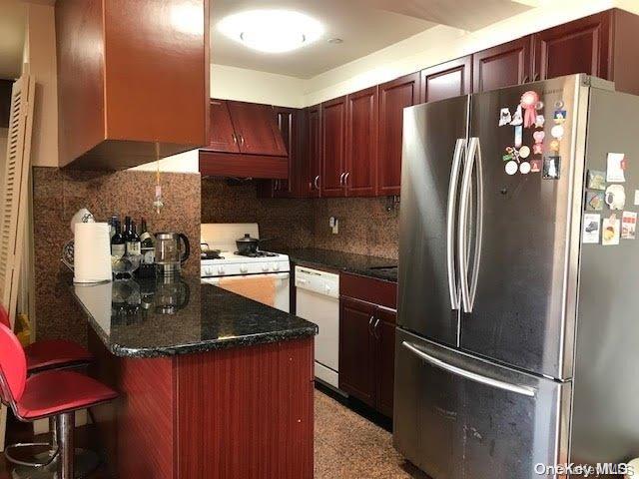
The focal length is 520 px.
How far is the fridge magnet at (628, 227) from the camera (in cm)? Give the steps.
Edge pixels: (630, 211), (628, 239)
Real span: about 10.7 cm
Apparent span = sqrt((630 - 628)^2 + (239 - 211)^2) = 28 px
Depth = focal length * real span / apparent span = 520 * 10.7 / 28 = 198.7 cm
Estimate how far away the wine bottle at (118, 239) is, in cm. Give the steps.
Edge pixels: (118, 220), (118, 258)
Real span: about 19.4 cm
Apparent span = 258 - 220 = 38 px
Depth = focal length * real span / apparent span = 520 * 19.4 / 38 = 265.5 cm
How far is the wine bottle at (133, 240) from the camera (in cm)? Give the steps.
Edge pixels: (132, 220), (134, 255)
Real span: about 18.5 cm
Apparent span = sqrt((134 - 132)^2 + (255 - 220)^2) = 35 px
Depth = focal length * real span / apparent span = 520 * 18.5 / 35 = 274.9 cm
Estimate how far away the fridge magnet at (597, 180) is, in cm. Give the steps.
Edge pixels: (596, 170), (596, 190)
Real span: about 7.0 cm
Apparent span = 190 - 170 = 20 px
Depth = focal length * real span / apparent span = 520 * 7.0 / 20 = 182.0 cm
